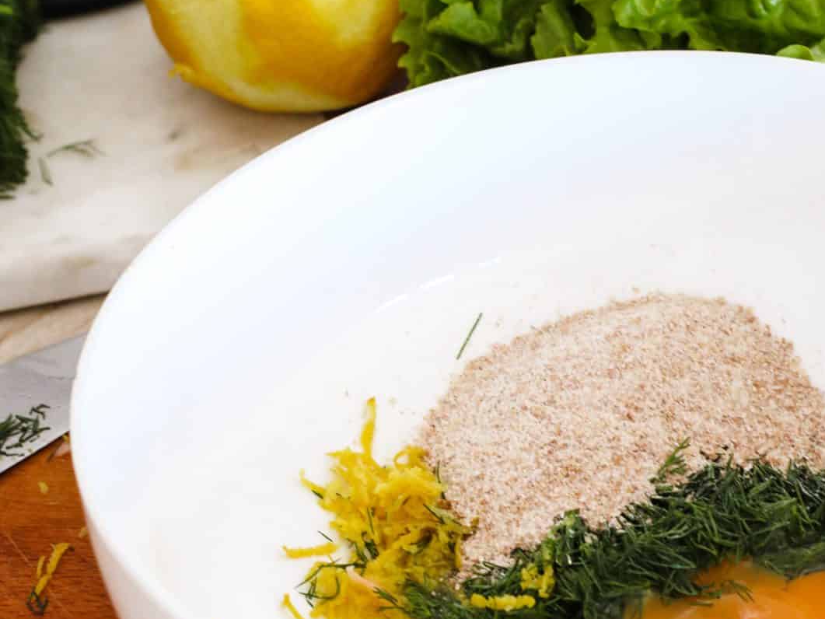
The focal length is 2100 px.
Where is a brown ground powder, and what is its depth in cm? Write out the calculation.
Location: (619, 412)
Opposite edges: (430, 454), (799, 370)
Size in the image = √((799 − 430)² + (454 − 370)²) = 378 px
True size ≈ 7.8 cm
Distance = focal length × true size ÷ size in the image = 2100 × 7.8 ÷ 378 = 43.3 cm
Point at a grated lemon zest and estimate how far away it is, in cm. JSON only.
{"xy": [379, 548], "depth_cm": 41.1}
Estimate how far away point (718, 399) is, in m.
0.433
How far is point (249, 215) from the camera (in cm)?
44.1
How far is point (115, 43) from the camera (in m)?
0.601
